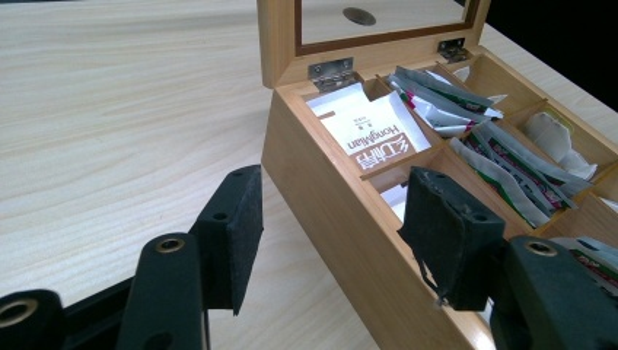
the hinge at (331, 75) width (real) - 1.9 centimetres
